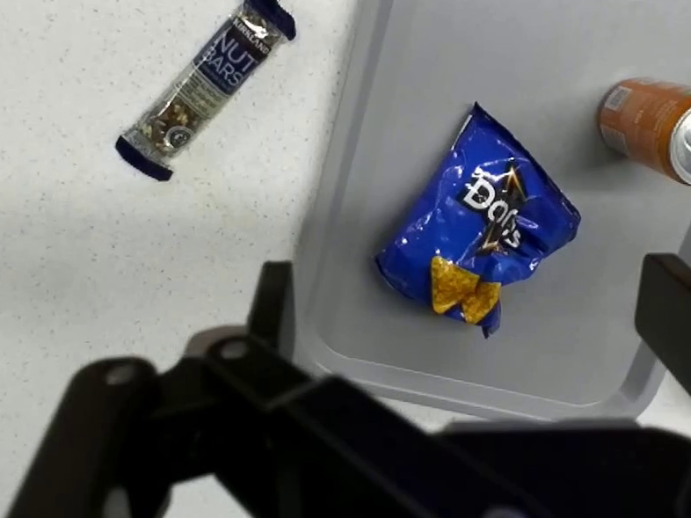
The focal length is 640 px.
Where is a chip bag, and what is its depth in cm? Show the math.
Position in the image: (494, 217)
Opposite edges: (433, 310), (532, 158)
Apparent size = √((532 − 433)² + (310 − 158)²) = 181 px
Physical size ≈ 12.6 cm
Depth = focal length × physical size ÷ apparent size = 640 × 12.6 ÷ 181 = 44.6 cm
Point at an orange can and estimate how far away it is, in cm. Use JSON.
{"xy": [681, 127], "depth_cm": 36.8}
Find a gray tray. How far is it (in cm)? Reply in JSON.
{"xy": [537, 0], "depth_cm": 44.5}
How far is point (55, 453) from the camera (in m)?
0.088
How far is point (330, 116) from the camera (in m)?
0.470
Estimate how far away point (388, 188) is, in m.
0.483
